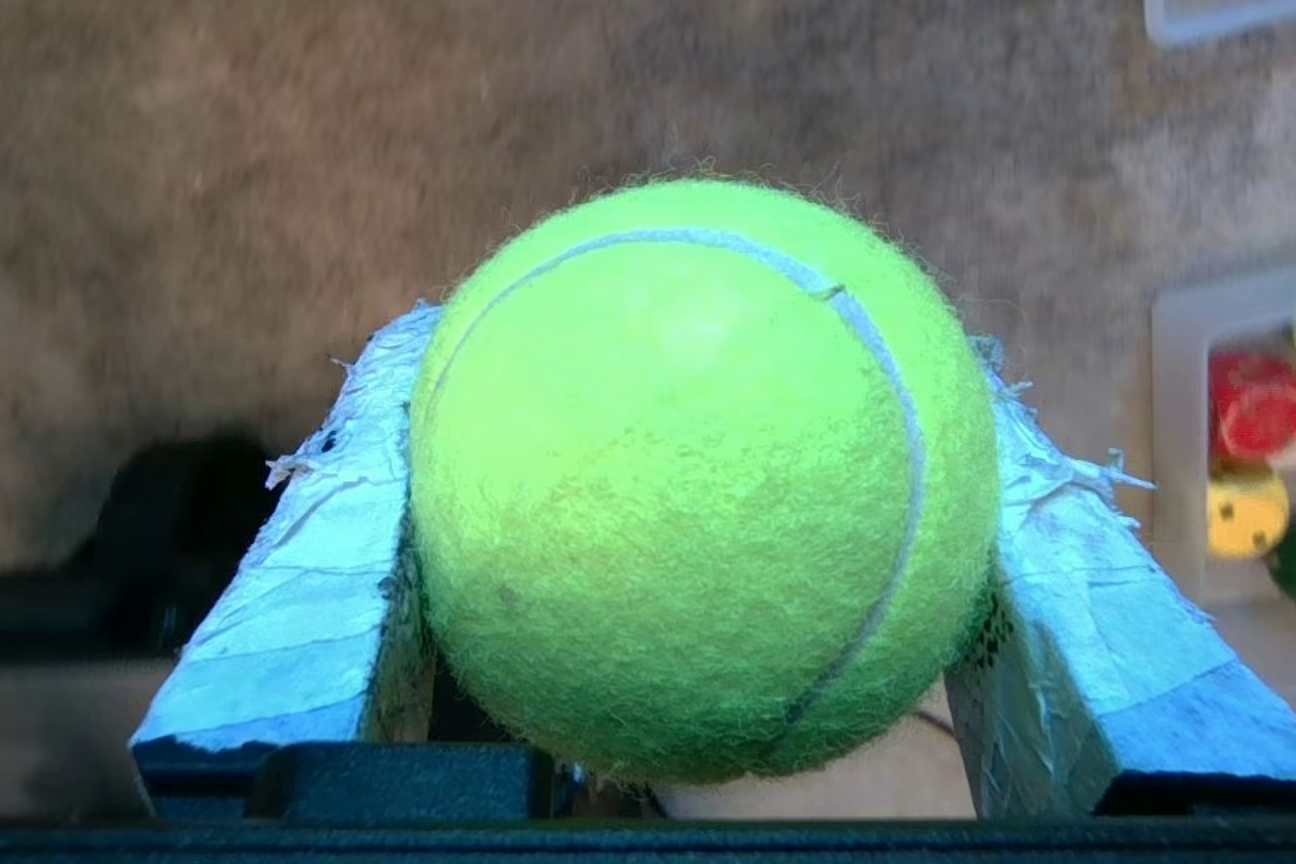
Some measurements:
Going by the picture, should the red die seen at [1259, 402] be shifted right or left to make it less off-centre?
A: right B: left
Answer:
B: left
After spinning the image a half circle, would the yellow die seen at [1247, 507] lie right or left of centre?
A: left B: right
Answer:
A: left
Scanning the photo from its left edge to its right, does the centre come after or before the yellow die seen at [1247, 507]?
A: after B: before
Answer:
B: before
